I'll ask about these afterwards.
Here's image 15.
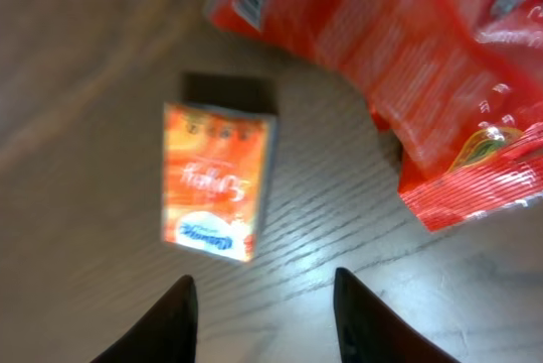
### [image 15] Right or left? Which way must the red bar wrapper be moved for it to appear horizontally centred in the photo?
left

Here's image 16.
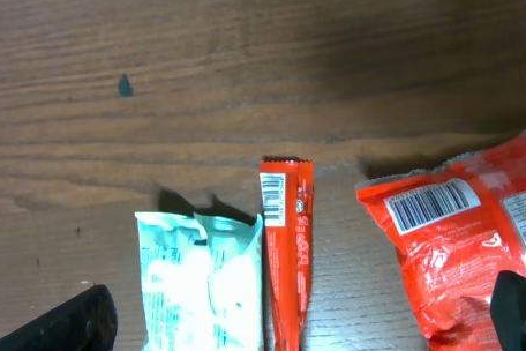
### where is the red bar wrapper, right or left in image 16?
right

